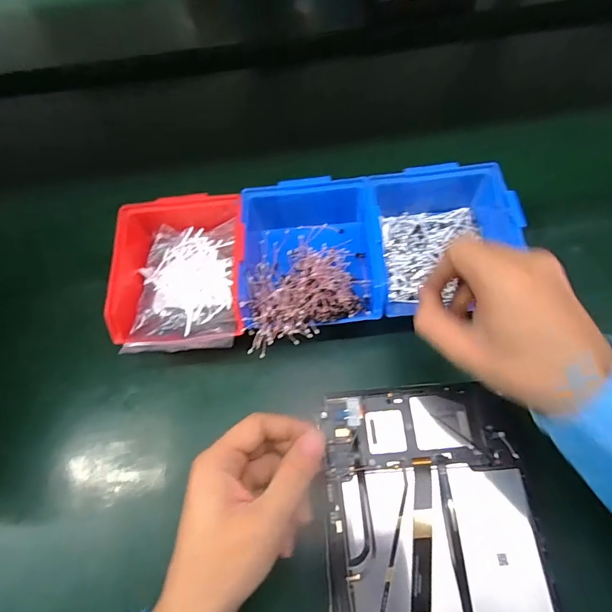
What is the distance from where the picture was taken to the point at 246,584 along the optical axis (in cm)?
22.6

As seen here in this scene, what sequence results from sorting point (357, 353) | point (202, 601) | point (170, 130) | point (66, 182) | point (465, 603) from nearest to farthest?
point (202, 601) < point (465, 603) < point (357, 353) < point (66, 182) < point (170, 130)

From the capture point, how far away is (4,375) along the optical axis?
0.46 m

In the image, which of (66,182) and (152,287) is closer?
(152,287)

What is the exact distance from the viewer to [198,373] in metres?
0.39

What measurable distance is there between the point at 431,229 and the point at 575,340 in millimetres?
221

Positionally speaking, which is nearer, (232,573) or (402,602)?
(232,573)

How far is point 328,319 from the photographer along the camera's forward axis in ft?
1.16

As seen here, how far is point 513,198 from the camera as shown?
0.36m

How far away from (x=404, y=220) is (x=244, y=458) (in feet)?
0.94

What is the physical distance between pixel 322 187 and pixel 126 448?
30.2cm

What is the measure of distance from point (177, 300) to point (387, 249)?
0.21 meters

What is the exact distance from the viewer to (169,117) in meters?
0.86

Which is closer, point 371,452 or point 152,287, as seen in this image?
point 371,452

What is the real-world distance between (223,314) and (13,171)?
507 millimetres

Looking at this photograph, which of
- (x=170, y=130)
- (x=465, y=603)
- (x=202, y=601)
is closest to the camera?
(x=202, y=601)

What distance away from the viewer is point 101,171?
769 mm

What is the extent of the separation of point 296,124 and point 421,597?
3.012ft

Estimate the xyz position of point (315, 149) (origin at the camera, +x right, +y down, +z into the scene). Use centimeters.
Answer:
(2.2, -37.4, 96.9)

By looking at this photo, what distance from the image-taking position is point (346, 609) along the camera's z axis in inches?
11.19

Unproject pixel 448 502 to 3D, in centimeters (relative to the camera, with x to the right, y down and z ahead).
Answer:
(10.5, 14.5, 29.8)

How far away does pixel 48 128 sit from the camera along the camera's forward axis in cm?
67.3

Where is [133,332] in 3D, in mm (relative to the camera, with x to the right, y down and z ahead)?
(-155, 24, 365)
